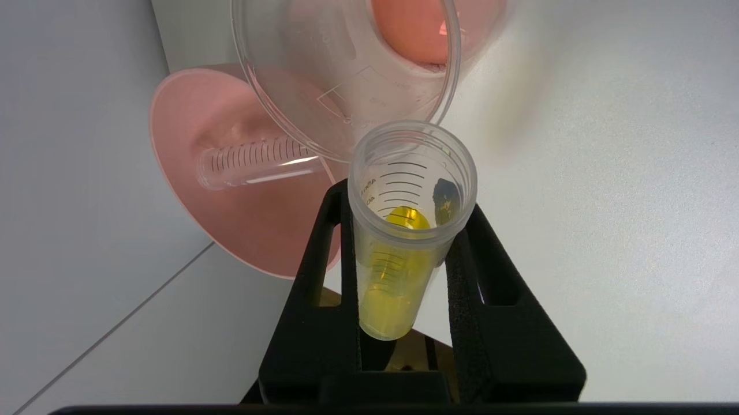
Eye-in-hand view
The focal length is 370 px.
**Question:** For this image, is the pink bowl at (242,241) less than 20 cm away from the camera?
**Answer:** no

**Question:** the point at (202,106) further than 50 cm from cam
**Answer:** no

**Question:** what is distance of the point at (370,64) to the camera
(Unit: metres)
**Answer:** about 0.197 m

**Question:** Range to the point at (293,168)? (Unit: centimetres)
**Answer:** about 25.0 cm

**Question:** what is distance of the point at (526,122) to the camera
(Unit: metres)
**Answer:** about 0.208 m

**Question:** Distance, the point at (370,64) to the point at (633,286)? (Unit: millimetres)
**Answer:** about 214 mm

